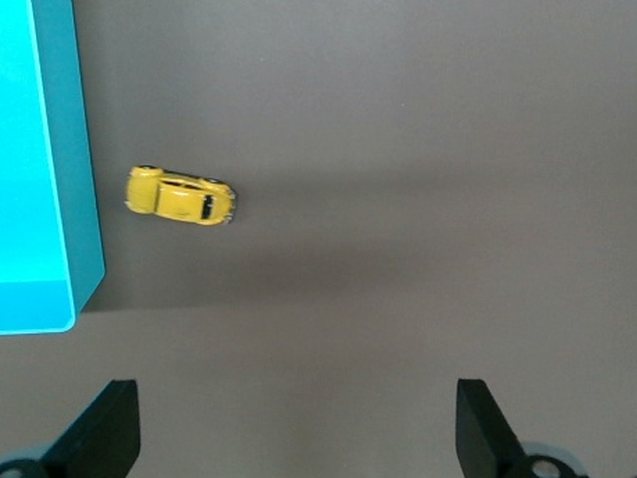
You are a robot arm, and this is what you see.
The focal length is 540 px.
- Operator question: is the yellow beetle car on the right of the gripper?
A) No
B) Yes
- A)
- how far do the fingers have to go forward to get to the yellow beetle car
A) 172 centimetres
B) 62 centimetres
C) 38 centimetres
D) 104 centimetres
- C)
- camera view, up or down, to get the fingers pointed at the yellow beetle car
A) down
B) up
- B)
